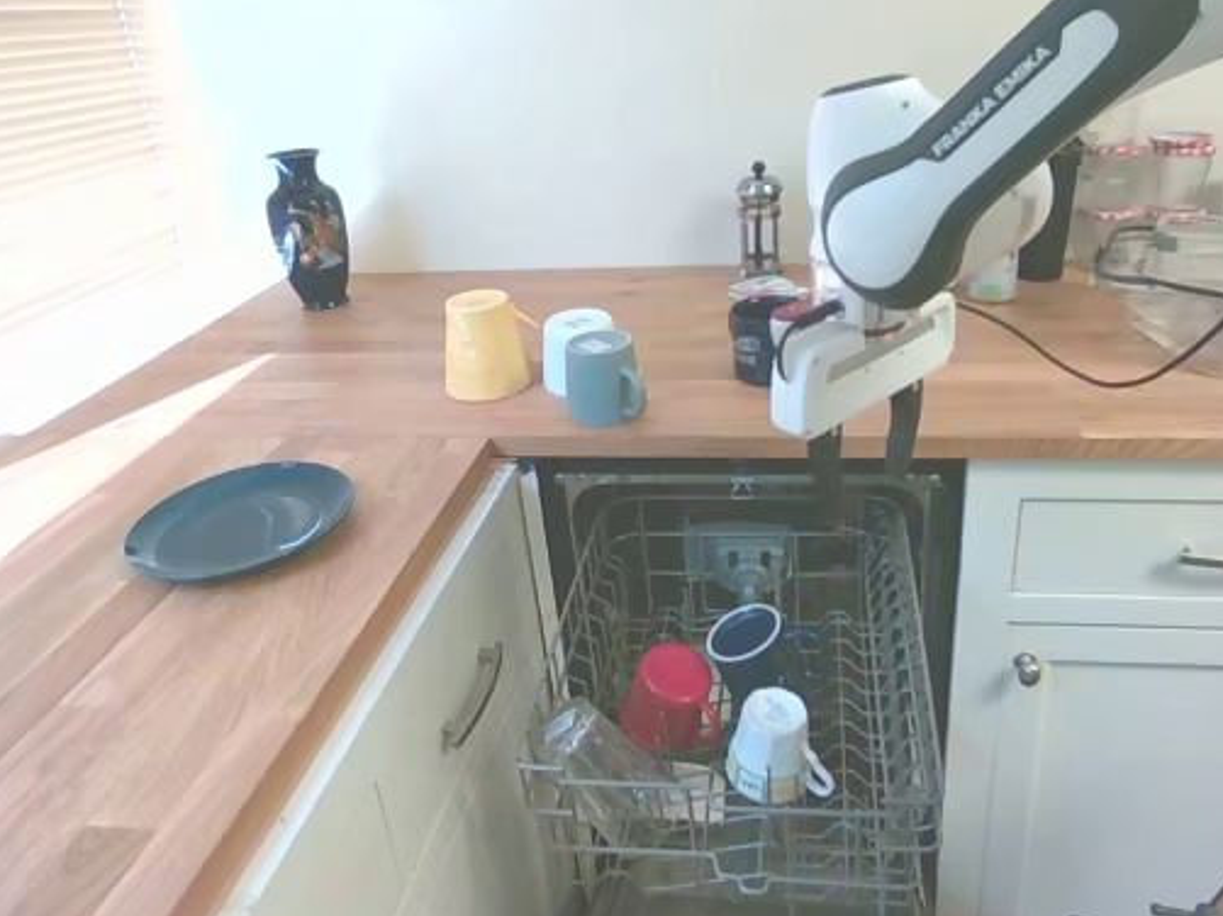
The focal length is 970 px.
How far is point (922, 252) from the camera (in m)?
0.59
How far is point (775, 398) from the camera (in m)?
0.76
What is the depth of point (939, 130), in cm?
56.6
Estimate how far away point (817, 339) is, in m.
0.74
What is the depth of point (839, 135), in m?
0.70
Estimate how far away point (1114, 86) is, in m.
0.51
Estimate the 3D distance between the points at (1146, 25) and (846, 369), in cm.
33.7
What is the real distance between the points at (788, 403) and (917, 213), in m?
0.21
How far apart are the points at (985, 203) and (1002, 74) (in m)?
0.07
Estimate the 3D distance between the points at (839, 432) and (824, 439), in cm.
1.3
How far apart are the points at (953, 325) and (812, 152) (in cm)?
21.5
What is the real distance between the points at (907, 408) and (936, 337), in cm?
6.5
